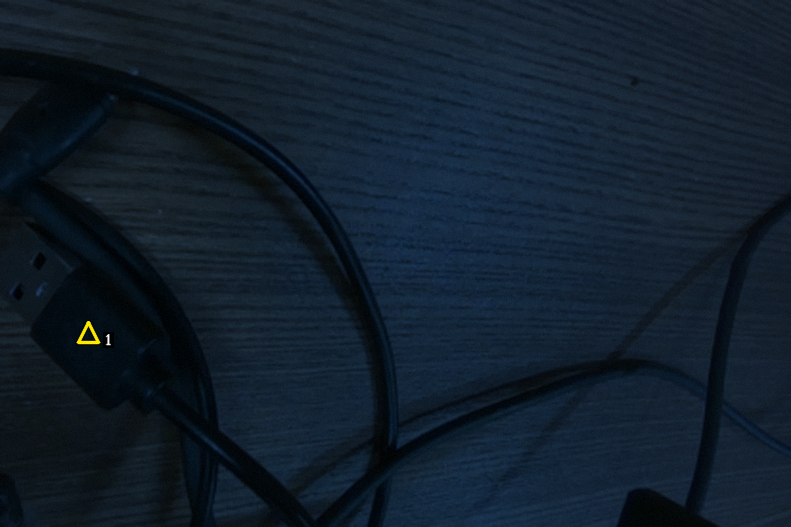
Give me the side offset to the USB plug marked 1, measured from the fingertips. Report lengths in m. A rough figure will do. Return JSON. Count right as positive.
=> {"right_m": -0.03}
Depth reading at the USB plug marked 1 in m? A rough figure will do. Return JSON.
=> {"result_m": 0.09}
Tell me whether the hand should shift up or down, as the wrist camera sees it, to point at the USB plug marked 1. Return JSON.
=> {"result": "up"}
